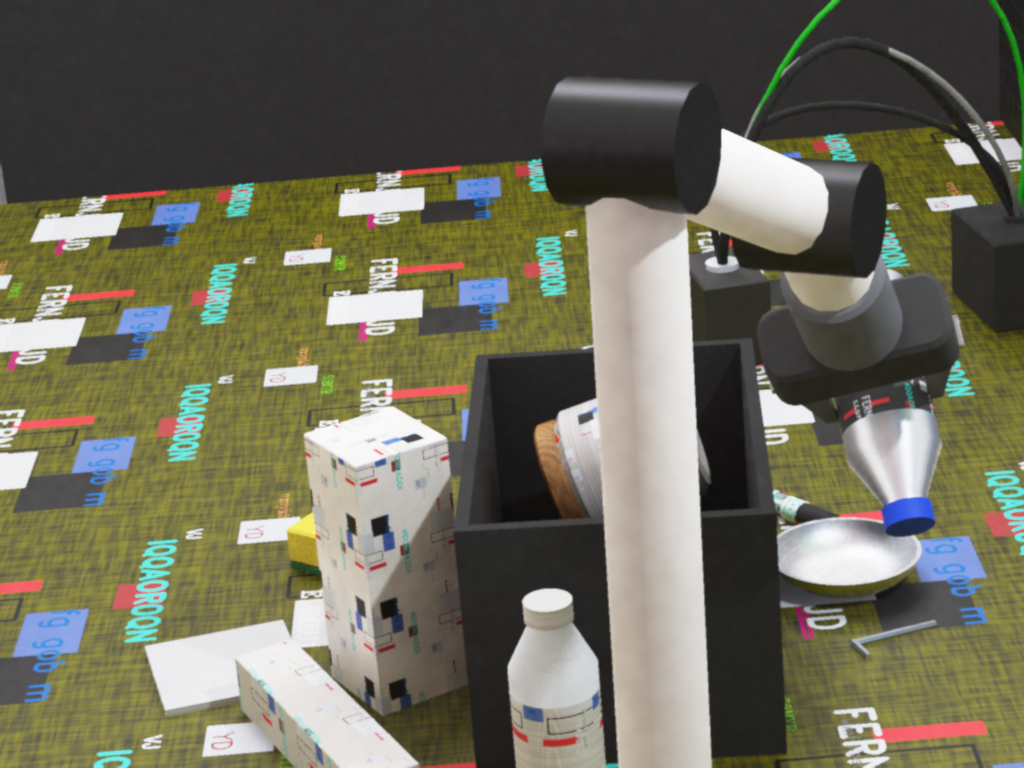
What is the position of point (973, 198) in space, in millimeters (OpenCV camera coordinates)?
(470, -189, 2674)

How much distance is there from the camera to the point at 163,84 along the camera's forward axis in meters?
4.563

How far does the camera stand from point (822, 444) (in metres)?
2.129

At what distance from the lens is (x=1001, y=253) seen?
2.297 m

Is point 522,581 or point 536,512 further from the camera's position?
point 536,512

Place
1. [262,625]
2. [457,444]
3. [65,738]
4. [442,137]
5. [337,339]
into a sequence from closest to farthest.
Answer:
[65,738]
[262,625]
[457,444]
[337,339]
[442,137]

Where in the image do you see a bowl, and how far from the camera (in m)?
(845, 557), 1.925 m

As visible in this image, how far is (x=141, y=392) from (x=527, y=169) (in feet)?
2.233

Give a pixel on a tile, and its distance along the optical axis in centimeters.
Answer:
(207, 666), 184.3 centimeters

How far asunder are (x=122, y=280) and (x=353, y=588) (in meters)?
0.970

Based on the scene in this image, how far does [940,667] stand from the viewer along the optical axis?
1769 mm

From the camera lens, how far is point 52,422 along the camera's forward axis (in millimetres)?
2306

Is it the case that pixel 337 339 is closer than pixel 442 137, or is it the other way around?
pixel 337 339

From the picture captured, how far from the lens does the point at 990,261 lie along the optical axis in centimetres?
230.9

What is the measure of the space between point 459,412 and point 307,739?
0.620m

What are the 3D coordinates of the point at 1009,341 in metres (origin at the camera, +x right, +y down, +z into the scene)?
(0.437, -0.037, 2.305)

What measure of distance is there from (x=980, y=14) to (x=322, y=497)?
9.442 feet

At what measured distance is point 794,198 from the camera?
1.289 meters

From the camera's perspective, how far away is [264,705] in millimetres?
1740
